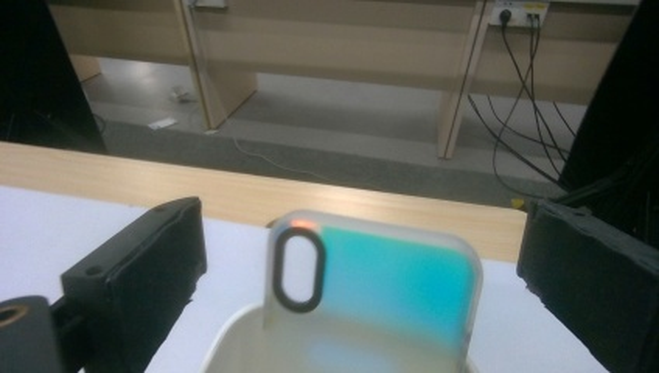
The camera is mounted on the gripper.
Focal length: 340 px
Tell me the distance from the camera to pixel (139, 87).
about 7.2 feet

Given 4 feet, is pixel (406, 109) nearer the camera than that? Yes or no?
no

Looking at this photo, would you say pixel (289, 227) is nearer to the camera than pixel (162, 118)? Yes or no?
yes

depth from camera for pixel (202, 341)
about 0.7 feet

How far from pixel (139, 87) is pixel (499, 240)?
about 8.0 feet

Along the viewing direction, how far away is pixel (449, 179)?
about 4.8 feet

Checking: how far is pixel (499, 240) from my camera right now?
about 1.0 feet

How long would a straight line from pixel (289, 227) to pixel (406, 109) be?
about 6.7 feet

